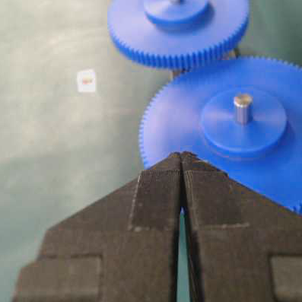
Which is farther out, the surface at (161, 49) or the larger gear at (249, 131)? That's the surface at (161, 49).
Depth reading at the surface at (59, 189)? About 418mm from the camera.
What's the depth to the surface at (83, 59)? 515mm or so.
